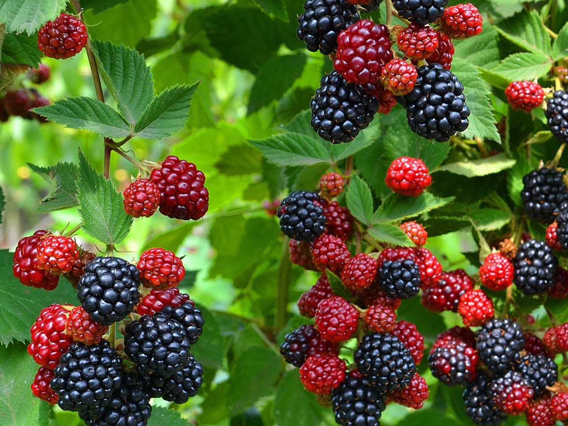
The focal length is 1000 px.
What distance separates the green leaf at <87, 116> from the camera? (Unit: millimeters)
385
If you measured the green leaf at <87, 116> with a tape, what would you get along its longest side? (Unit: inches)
1.5
